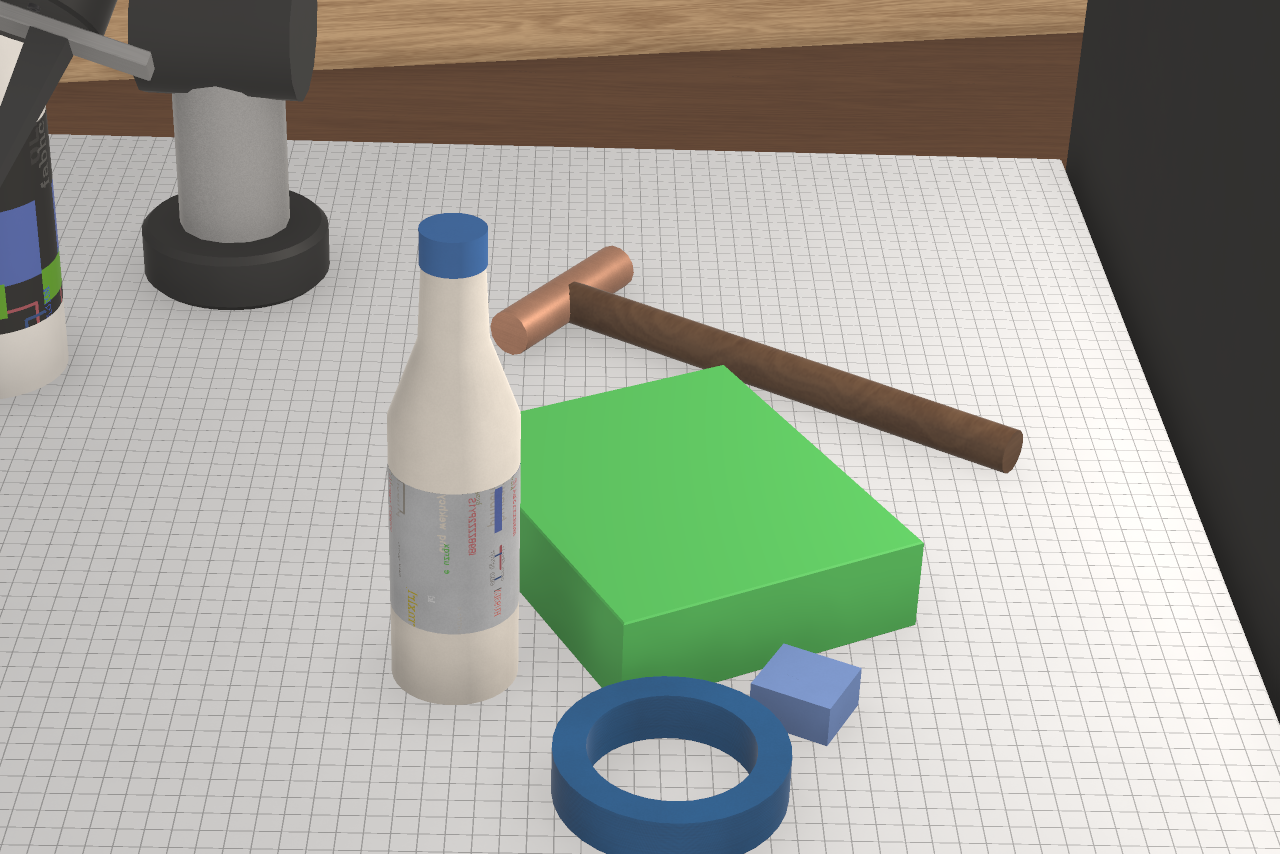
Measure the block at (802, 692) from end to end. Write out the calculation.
Actual size ≈ 4.8 cm
Edge pixels: (756, 677), (853, 710)
Size in the image = √((853 − 756)² + (710 − 677)²) = 102 px
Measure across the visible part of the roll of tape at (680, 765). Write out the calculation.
Actual size ≈ 10.5 cm
Edge pixels: (551, 765), (791, 765)
Size in the image = 791 − 551 = 240 px
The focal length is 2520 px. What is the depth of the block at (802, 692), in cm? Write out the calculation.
Depth = focal length × actual size ÷ size in the image = 2520 × 4.8 ÷ 102 = 118.6 cm
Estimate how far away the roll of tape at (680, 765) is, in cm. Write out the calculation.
Depth = focal length × actual size ÷ size in the image = 2520 × 10.5 ÷ 240 = 110.2 cm
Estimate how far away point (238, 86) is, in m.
1.45
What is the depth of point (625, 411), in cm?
131.6
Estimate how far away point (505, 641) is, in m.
1.17
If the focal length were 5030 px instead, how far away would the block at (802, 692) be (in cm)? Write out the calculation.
Depth = focal length × actual size ÷ size in the image = 5030 × 4.8 ÷ 102 = 236.7 cm
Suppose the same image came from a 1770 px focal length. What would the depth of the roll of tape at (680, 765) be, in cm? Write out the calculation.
Depth = focal length × actual size ÷ size in the image = 1770 × 10.5 ÷ 240 = 77.4 cm
